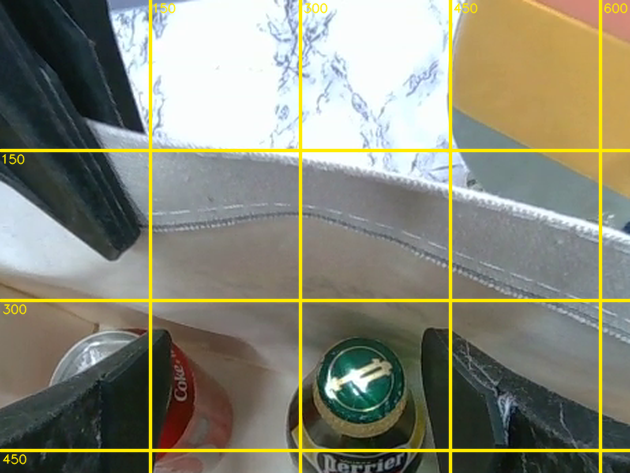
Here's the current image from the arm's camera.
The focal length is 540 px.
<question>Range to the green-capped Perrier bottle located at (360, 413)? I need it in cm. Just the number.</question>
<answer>14.9</answer>
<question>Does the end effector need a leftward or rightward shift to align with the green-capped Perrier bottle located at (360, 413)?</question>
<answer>right</answer>
